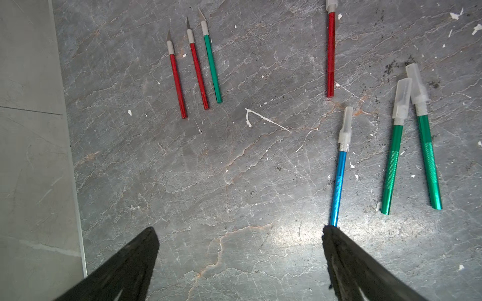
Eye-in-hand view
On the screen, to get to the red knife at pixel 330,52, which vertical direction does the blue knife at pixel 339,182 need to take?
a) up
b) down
a) up
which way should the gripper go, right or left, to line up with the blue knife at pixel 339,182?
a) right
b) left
a) right
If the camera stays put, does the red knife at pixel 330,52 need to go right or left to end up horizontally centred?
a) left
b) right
a) left
